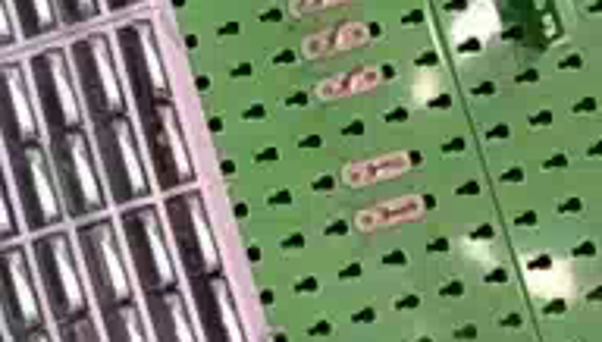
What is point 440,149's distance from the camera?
0.75 metres

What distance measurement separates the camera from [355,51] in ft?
2.49

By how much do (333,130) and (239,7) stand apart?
0.17m

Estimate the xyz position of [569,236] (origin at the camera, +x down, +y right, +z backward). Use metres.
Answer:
(0.071, 0.288, -0.744)

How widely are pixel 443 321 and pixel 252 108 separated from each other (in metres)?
0.31

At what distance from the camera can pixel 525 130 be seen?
2.467 ft

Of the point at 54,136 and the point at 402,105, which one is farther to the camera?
the point at 402,105

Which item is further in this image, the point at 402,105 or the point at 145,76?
the point at 402,105

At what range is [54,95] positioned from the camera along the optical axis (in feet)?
1.99

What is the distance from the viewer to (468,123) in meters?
0.75

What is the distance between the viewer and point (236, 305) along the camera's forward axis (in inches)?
23.34

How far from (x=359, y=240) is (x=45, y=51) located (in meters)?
0.38

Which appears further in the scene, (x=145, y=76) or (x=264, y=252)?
(x=264, y=252)

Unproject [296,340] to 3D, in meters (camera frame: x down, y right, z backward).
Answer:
(0.186, -0.006, -0.741)

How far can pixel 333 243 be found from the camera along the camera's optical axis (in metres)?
0.75

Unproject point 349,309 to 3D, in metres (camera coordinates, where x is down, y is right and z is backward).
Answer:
(0.151, 0.052, -0.742)

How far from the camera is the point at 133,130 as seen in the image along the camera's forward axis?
599 millimetres

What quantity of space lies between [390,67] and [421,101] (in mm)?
52

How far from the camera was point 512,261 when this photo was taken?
74.4 centimetres

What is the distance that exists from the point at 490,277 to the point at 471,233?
0.05 meters

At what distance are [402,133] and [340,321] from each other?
0.713 feet
